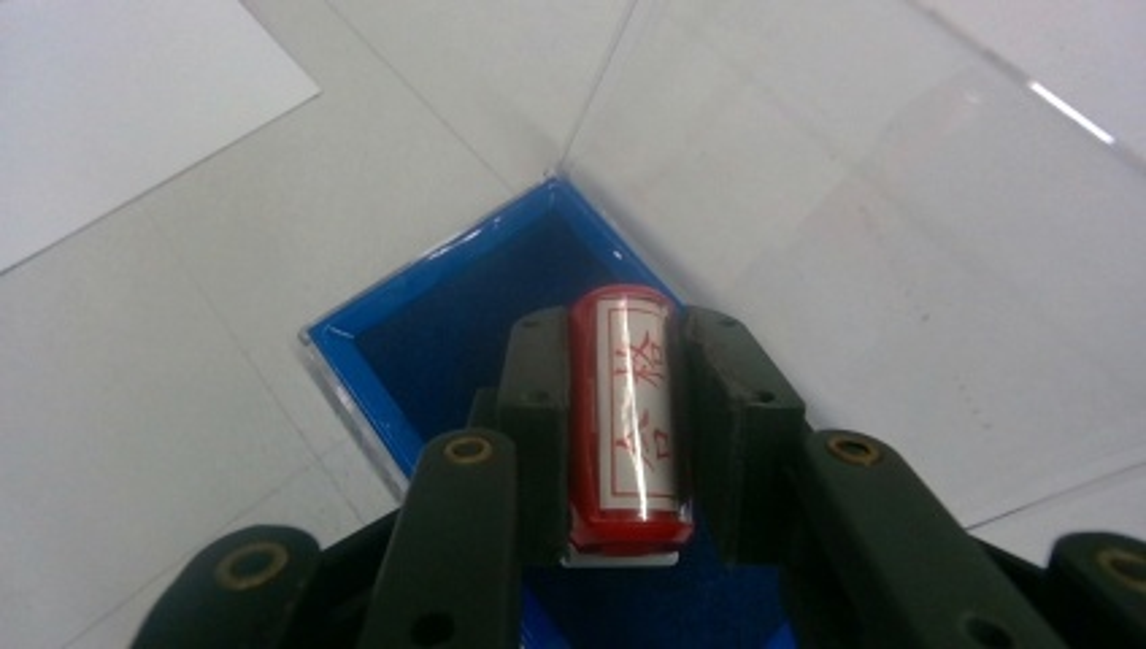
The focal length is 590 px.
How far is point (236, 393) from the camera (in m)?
0.158
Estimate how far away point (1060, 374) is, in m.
0.175
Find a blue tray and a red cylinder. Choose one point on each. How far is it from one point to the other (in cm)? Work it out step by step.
Blue tray: pixel (412, 342), depth ≈ 15.0 cm
Red cylinder: pixel (625, 493), depth ≈ 8.8 cm
Gap in the image plane ≈ 5.3 cm
Depth gap = 15.0 − 8.8 = 6.2 cm
Straight-line distance = √(gap in the image plane² + depth gap²) = √(5.3² + 6.2²) = 8.2 cm
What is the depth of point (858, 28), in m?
0.228
